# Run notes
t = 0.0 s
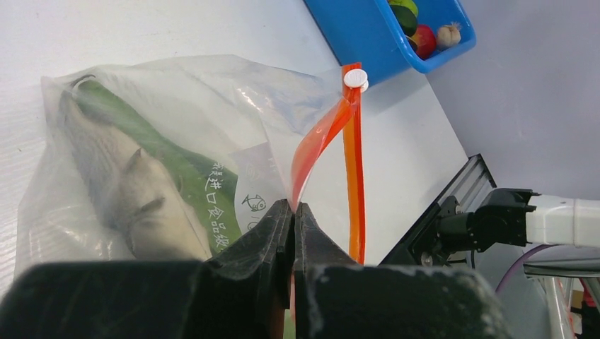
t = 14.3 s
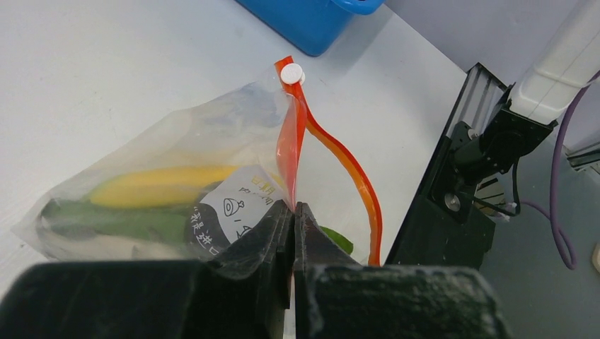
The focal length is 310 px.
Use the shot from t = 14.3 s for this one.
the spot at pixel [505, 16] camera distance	0.598 metres
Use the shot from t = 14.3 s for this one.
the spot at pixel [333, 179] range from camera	0.406 metres
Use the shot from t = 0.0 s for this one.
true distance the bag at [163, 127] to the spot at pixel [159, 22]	0.133 metres
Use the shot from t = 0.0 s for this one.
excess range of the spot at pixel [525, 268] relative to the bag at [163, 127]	0.426 metres
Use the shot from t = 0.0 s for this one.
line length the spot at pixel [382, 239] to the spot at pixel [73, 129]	0.398 metres
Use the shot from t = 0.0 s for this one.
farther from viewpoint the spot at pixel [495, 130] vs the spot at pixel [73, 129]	The spot at pixel [495, 130]
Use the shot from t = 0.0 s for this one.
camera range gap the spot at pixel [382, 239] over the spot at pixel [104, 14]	0.151 metres
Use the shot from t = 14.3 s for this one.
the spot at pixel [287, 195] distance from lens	0.139 metres
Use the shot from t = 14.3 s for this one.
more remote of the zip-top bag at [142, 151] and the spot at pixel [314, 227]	The zip-top bag at [142, 151]
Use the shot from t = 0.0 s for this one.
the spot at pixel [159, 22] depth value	0.344 metres
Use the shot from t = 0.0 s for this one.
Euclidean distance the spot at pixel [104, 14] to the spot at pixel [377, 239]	0.430 metres
